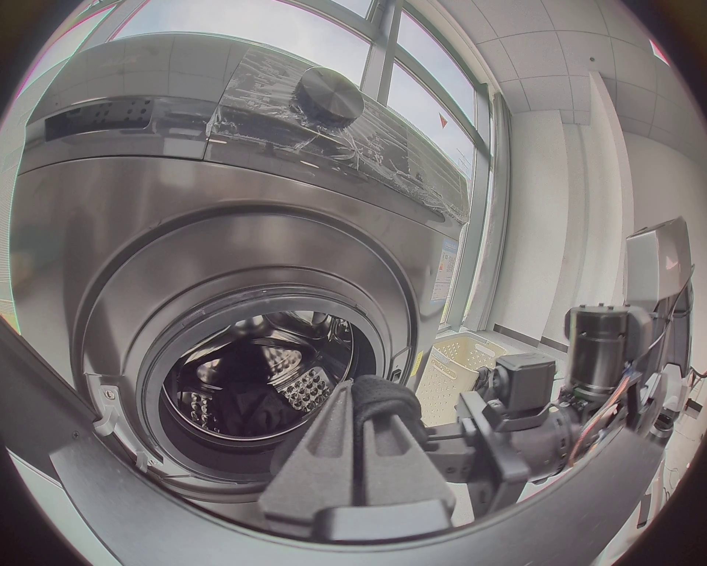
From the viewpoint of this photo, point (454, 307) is 1.881 m away.
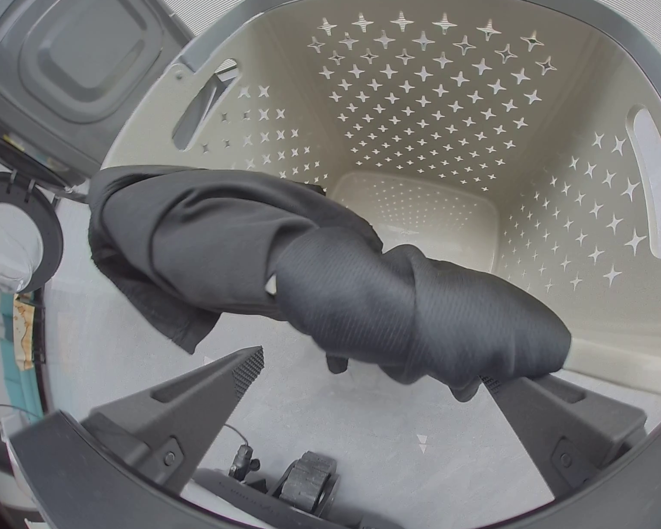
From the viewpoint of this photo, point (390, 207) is 0.405 m away.
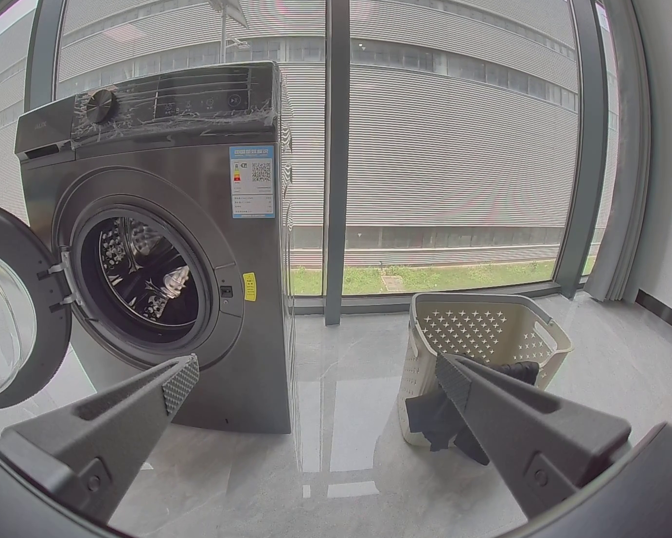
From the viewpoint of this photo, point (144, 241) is 0.435 m away.
